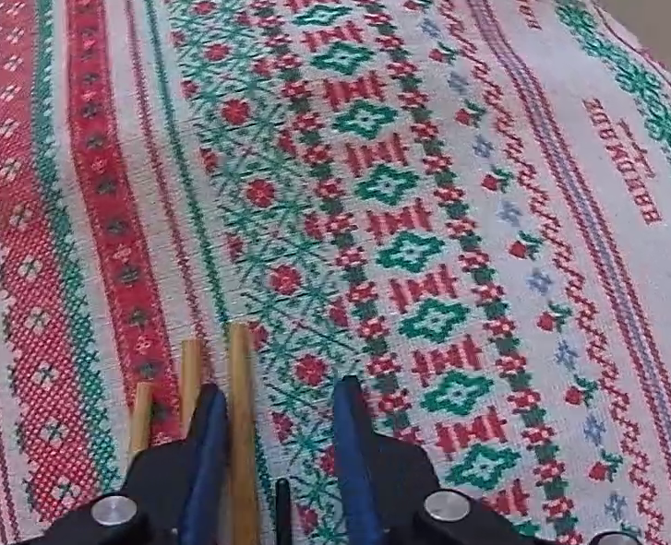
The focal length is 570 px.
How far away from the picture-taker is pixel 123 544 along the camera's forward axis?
0.069m

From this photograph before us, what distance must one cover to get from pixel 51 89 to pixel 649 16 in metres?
0.578

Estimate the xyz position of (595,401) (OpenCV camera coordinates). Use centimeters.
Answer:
(6.2, 3.0, 12.2)

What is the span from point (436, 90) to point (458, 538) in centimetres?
11.2

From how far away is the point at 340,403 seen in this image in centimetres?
11.3

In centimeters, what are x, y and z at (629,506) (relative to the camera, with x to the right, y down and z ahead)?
(7.0, 5.5, 11.3)

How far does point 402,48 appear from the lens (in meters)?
0.146

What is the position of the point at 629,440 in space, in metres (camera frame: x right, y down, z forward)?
(0.071, 0.039, 0.118)

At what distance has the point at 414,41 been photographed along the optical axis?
5.78 inches

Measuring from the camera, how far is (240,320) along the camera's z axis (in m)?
0.131

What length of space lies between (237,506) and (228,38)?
0.121 metres

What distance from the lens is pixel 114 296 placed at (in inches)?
5.25

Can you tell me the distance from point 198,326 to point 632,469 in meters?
0.109

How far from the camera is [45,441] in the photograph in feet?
0.399

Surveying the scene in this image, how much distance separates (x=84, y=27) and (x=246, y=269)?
0.323 feet

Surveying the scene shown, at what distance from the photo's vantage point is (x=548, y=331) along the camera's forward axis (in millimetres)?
128

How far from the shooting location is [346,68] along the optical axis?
143 millimetres

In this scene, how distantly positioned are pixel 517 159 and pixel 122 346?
4.35 inches

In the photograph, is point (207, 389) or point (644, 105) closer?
point (207, 389)

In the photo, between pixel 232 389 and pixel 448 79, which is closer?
pixel 232 389

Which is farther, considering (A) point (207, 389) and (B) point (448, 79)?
(B) point (448, 79)
